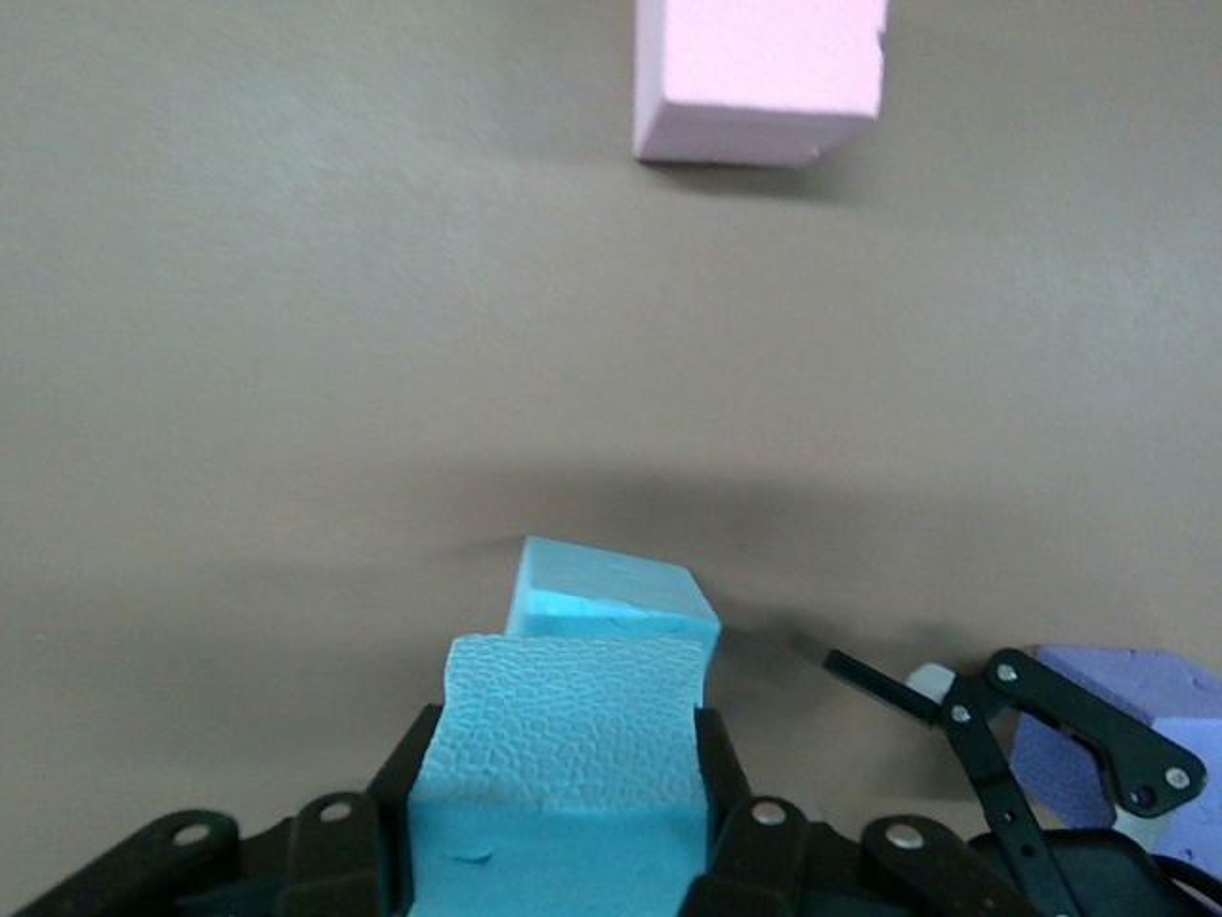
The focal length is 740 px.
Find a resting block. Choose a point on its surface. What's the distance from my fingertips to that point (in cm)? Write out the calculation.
Where the fingertips would meet: pixel (570, 746), depth ≈ 16.4 cm
Resting block: pixel (558, 793), depth ≈ 12.4 cm
Ahead = object depth - fingertip depth = 12.4 - 16.4 = -4.0 cm
Right of the fingertips ≈ 0.0 cm
Down from the fingertips ≈ -0.7 cm
Distance = sqrt(ahead^2 + right^2 + down^2) = sqrt((-4.0)^2 + 0.0^2 + (-0.7)^2) = 4.1 cm
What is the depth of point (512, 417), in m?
0.27
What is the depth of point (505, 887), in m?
0.12
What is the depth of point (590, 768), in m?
0.13
